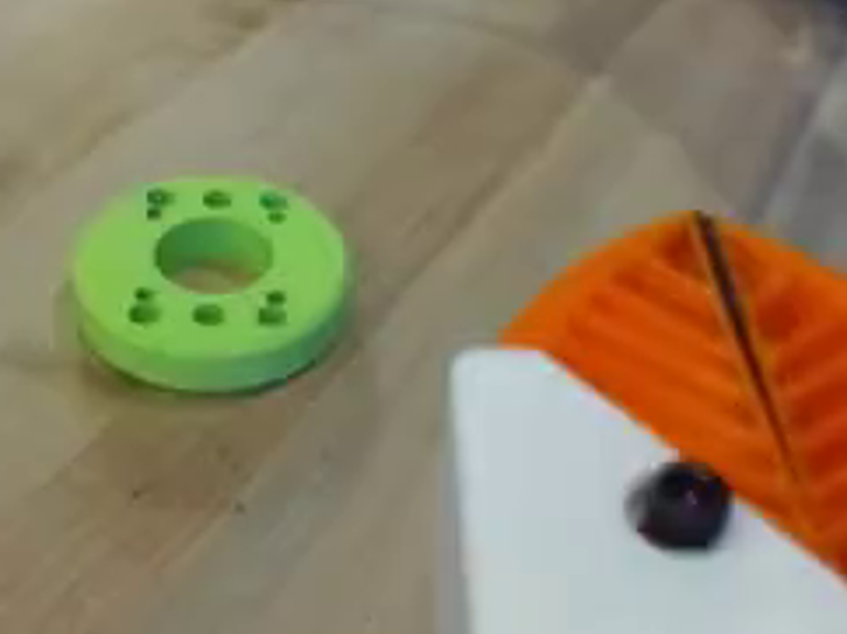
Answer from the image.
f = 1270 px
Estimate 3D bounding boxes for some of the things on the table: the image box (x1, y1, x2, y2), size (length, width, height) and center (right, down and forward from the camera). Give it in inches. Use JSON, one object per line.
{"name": "green plastic ring", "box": [70, 175, 350, 392], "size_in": [3.3, 3.2, 0.8], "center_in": [-2.7, -0.3, 16.1]}

